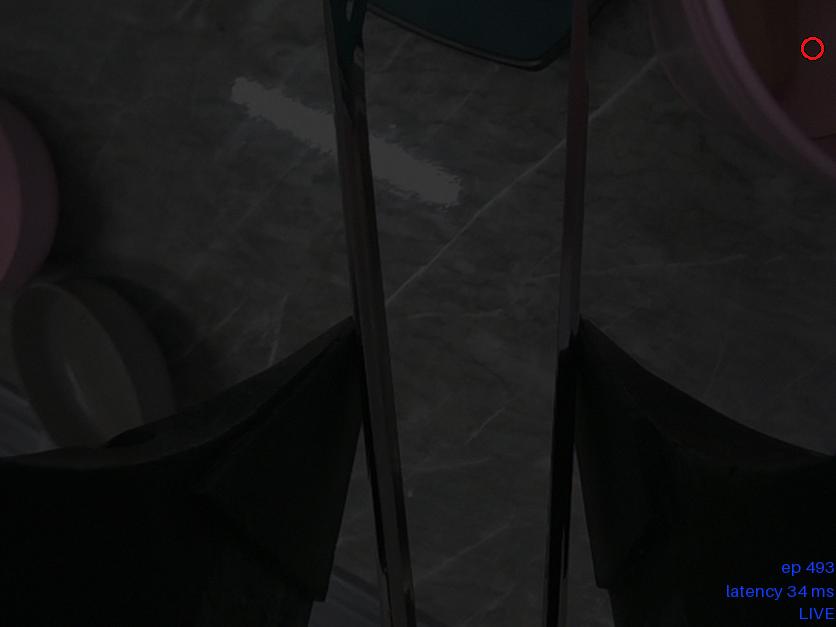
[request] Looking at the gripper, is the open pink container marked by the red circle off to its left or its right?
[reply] right
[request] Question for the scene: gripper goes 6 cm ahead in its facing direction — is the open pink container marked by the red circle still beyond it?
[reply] yes
